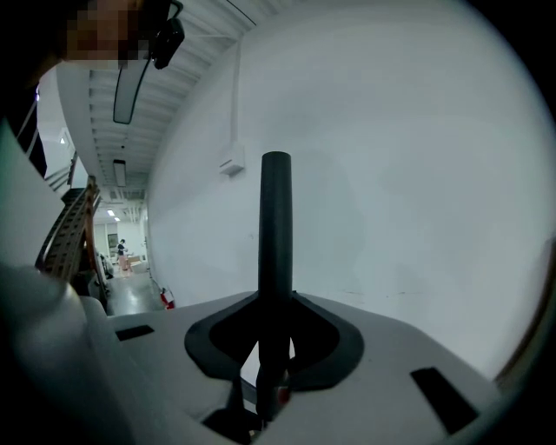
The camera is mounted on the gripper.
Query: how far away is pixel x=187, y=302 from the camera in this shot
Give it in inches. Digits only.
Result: 34.9
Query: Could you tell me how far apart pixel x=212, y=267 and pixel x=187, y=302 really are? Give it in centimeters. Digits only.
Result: 73.7
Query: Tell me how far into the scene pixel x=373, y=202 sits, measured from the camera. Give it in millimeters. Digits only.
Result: 223
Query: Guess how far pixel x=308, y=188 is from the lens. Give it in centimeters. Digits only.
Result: 29.6
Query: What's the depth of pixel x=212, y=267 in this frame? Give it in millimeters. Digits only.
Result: 559
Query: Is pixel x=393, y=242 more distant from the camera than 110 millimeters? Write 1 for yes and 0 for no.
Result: 1
